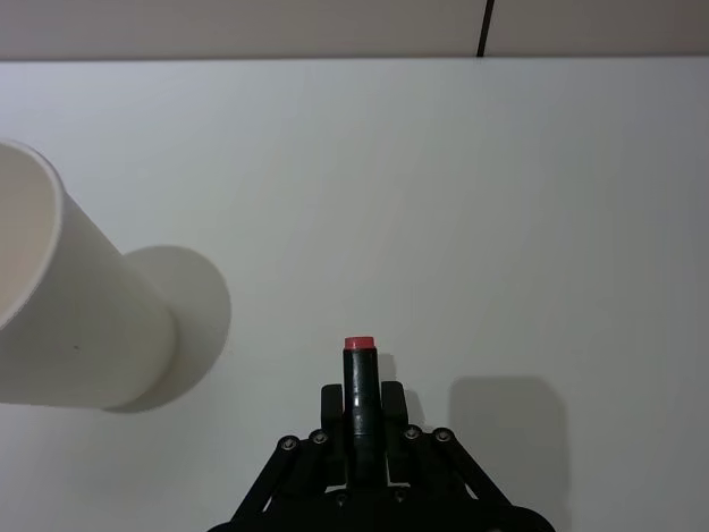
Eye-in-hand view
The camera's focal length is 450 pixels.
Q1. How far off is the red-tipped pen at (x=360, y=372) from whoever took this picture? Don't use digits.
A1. Six inches

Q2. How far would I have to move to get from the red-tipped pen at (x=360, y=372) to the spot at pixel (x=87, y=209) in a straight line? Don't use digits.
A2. Eight inches

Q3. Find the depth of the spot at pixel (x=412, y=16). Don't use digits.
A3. Eleven inches

